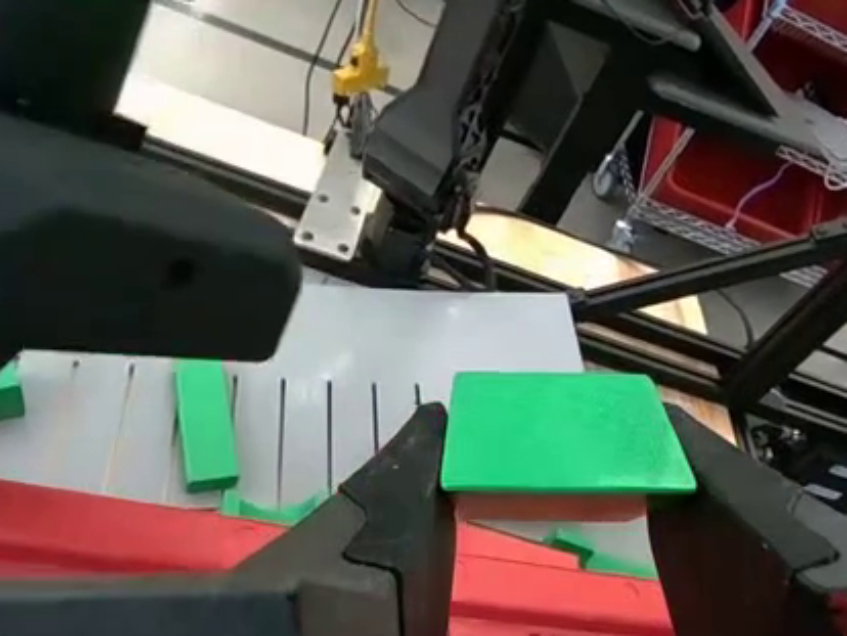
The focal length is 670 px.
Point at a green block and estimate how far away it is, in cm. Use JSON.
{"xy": [553, 434], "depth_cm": 8.9}
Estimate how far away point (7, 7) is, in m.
0.124
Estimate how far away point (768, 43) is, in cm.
194.2
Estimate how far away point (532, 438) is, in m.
0.089
